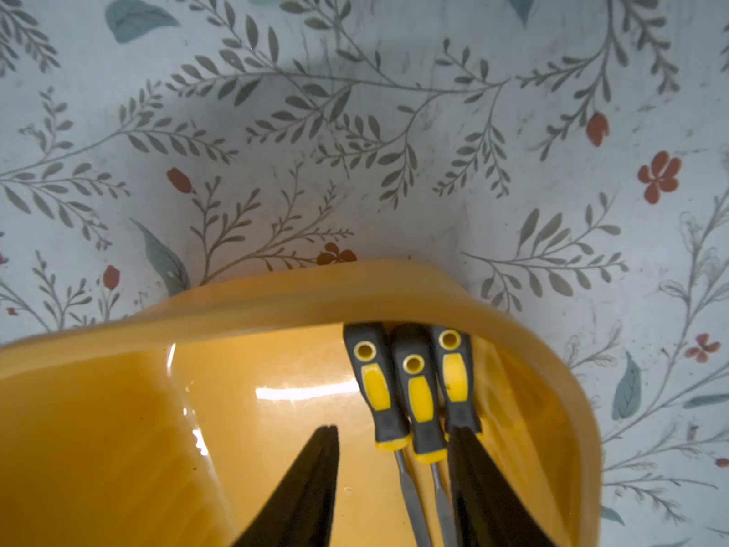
Question: How much more must the gripper move forward for its fingers to be level with the slim black-and-yellow-handled steel file near x=451, y=343?
Answer: 0.031 m

Question: How should I move, left or right, to get my gripper in line with the slim black-and-yellow-handled steel file near x=451, y=343?
Answer: Right

